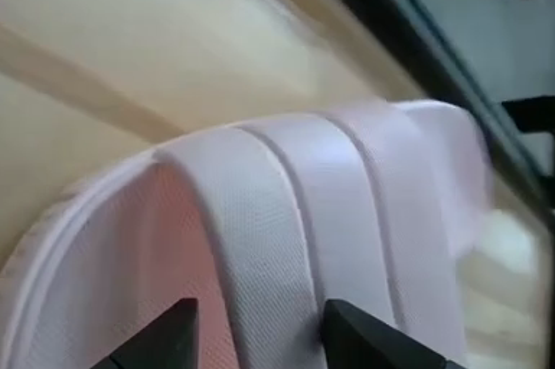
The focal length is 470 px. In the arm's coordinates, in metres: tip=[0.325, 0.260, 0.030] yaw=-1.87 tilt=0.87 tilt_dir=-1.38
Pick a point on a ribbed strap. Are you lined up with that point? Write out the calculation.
Ribbed strap: pixel (284, 225)
Spot straight below the gripper: (271, 323)
Gap right in the image: about -0.005 m (measured parallel to the ground, though from here the point appears right of the landing spot)
Gap up in the image: about 0.023 m
Image right, in the arm's axes = (cos(yaw), sin(yaw)) = (cos(-1.87), sin(-1.87)) = (-0.295, -0.956)
Image up, in the arm's axes = (-sin(yaw), cos(yaw)) = (0.956, -0.295)
Move = gap right * image right + gap up * image up = -0.005 * (-0.295, -0.956) + 0.023 * (0.956, -0.295) = (0.023, -0.002) m
New position = tip + move = (0.325, 0.260) + (0.023, -0.002) = (0.348, 0.258) m
Length of the move = sqrt(0.023^2 + (-0.002)^2) = 0.023 m
Lined up (within 0.02 m)? 0.023 >= 0.02, so no
